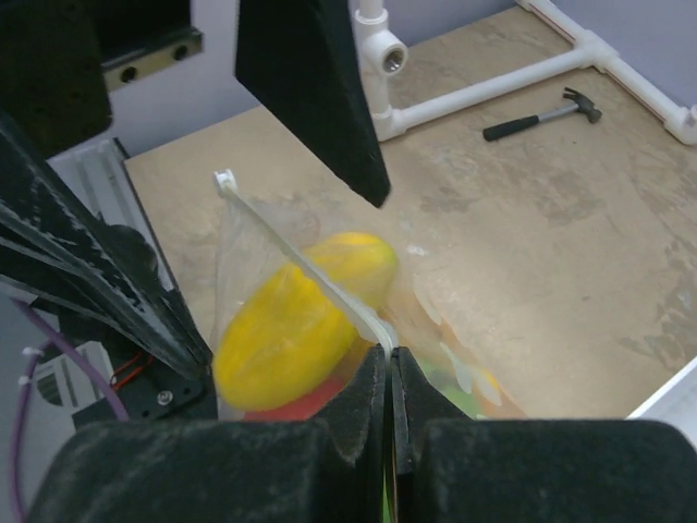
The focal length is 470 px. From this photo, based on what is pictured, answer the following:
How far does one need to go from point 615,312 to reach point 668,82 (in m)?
0.407

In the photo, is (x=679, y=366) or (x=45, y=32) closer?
(x=45, y=32)

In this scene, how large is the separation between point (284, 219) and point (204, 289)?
0.121m

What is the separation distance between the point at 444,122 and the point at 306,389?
0.503 m

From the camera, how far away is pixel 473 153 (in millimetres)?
609

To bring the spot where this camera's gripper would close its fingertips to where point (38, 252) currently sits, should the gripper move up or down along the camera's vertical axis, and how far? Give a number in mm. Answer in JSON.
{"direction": "up", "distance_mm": 30}

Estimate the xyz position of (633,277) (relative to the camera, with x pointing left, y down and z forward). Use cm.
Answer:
(-31.6, 1.7, 49.5)

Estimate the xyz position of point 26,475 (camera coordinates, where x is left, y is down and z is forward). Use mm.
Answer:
(284, 190, 443)

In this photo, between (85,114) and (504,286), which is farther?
(504,286)

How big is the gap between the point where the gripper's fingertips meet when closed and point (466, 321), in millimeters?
359

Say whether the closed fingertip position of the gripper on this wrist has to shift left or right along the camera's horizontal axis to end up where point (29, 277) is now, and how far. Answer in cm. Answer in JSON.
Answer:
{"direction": "left", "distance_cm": 9.5}

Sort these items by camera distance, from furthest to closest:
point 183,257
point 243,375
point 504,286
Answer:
point 183,257 > point 504,286 > point 243,375

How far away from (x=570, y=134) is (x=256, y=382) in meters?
0.561

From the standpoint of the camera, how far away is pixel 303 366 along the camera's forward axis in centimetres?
23.1

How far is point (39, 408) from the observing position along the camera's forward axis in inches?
18.67

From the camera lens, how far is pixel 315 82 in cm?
14.9

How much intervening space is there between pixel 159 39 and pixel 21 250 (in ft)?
0.274

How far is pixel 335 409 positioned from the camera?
87mm

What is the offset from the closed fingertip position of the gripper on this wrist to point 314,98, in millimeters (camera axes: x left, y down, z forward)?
(24, -80, 6)

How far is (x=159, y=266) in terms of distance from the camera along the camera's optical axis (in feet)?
1.824

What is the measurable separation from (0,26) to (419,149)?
0.541 m

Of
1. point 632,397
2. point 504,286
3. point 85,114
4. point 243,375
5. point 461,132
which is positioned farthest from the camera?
point 461,132

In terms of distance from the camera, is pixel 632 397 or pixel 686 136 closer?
pixel 632 397

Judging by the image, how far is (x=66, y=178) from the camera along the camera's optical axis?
642mm

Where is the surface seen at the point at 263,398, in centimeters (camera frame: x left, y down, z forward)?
(4.1, 6.7, 23.6)

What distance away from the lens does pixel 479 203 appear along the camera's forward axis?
56.5 centimetres

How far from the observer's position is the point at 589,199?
555mm
